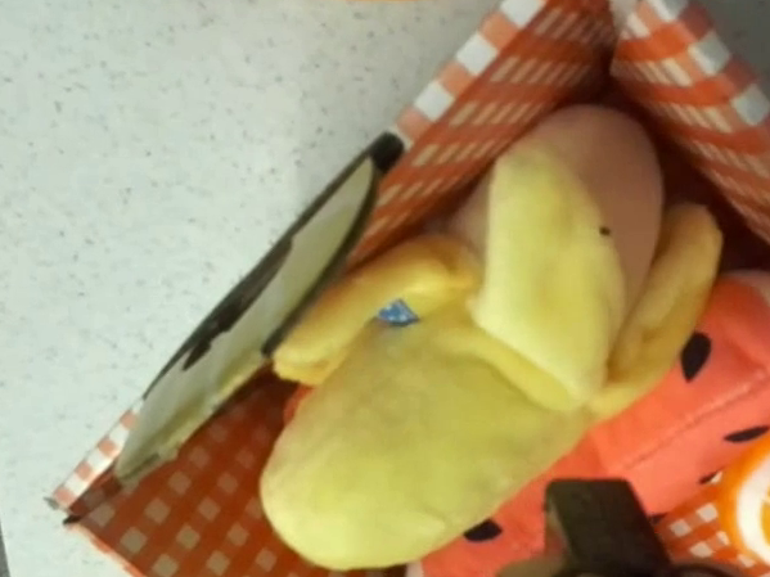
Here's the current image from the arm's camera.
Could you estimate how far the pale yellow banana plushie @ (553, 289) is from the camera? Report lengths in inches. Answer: 6.7 in
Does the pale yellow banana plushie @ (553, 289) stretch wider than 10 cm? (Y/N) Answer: N
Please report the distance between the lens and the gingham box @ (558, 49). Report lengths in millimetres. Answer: 163 mm
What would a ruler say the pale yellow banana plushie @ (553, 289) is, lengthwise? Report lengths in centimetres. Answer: 10.9 cm
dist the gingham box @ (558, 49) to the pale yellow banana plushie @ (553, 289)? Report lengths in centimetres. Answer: 4.1 cm
